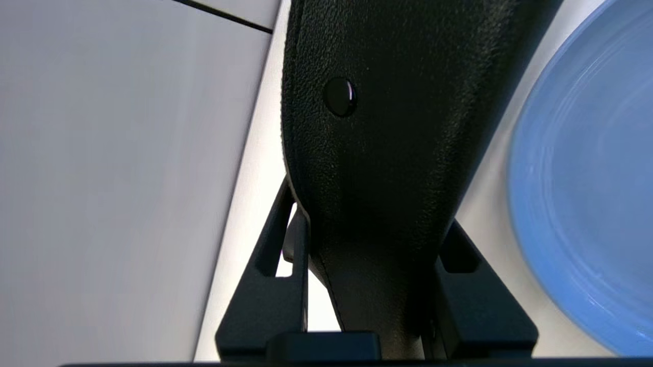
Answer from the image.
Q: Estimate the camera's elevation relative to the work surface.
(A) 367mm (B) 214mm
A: B
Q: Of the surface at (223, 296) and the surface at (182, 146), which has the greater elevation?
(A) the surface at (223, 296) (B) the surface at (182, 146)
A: B
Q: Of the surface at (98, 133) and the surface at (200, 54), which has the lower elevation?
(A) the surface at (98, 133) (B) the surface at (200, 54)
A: B
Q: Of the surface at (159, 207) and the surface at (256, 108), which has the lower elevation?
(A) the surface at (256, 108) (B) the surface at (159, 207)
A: A
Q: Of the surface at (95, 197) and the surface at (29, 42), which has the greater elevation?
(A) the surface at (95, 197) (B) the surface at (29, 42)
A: B
